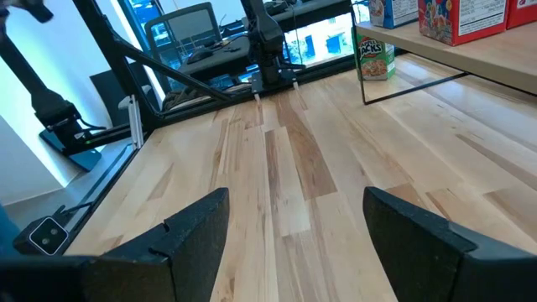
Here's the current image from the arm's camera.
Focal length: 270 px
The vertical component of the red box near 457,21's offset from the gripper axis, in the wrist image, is 7.9 centimetres up.
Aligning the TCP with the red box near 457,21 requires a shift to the right.
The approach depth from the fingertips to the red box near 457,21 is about 16.0 centimetres.
